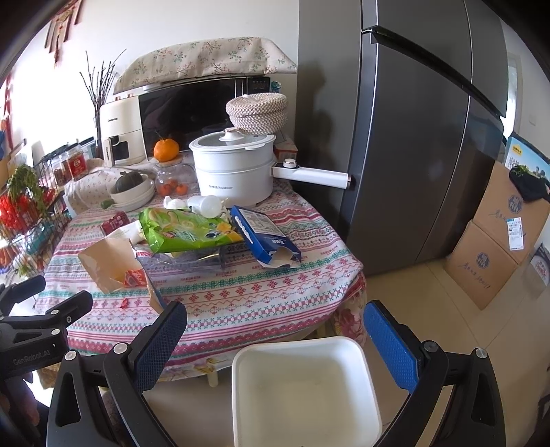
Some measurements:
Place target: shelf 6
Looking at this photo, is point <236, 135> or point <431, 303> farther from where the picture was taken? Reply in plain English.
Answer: As for point <236, 135> and point <431, 303>, the farther away is point <431, 303>.
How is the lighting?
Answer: Bright and fairly even.
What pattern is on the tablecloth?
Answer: It has rows of woven-looking stripes and small geometric motifs in reds, greens and white.
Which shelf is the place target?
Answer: The place target is shelf 6.
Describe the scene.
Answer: A table covered with a patterned cloth holds a white pot, food packages, jars and other kitchen items, with a dark microwave behind them. A tall grey fridge stands to the right, with cardboard boxes beside it on a tiled floor. An empty white bin sits in front, between black and blue gripper parts.
